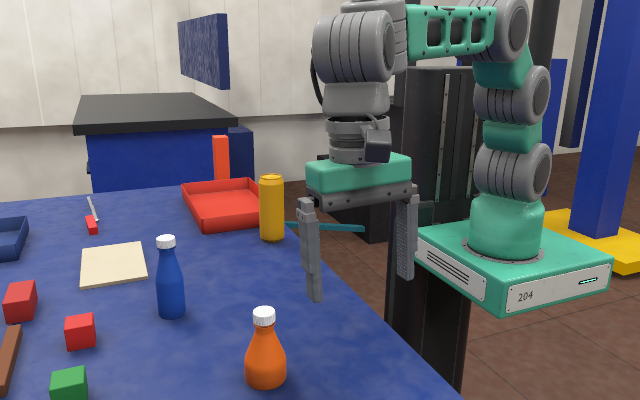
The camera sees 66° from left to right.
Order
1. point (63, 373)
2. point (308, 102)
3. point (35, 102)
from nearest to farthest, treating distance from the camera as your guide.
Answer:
point (63, 373)
point (35, 102)
point (308, 102)

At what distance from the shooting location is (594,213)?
128.65 inches

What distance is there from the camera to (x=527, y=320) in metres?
2.531

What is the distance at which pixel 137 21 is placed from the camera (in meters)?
3.961

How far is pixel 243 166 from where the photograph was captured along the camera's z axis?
13.482 ft

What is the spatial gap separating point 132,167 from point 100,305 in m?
1.450

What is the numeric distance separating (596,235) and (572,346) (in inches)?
49.25

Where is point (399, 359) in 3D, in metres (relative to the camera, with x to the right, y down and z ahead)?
(0.135, 0.271, 0.832)

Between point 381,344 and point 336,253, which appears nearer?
point 381,344

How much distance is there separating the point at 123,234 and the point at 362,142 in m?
1.045

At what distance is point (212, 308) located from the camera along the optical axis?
98.5 centimetres

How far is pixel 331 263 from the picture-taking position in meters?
3.161

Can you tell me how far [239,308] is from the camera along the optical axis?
986 millimetres

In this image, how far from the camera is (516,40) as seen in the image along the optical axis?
0.742 m

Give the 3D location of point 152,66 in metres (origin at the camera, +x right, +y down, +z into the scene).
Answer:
(-1.402, -1.118, 4.100)

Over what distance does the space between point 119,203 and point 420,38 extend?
1.308 metres

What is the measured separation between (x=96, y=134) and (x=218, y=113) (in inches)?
23.86

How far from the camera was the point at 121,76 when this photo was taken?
402.9 cm

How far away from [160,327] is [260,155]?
3979 millimetres

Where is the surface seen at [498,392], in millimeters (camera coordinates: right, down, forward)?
(730, 787, 2002)

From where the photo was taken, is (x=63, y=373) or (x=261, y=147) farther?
(x=261, y=147)

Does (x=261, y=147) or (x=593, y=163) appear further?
(x=261, y=147)

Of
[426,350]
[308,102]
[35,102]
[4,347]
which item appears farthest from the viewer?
[308,102]
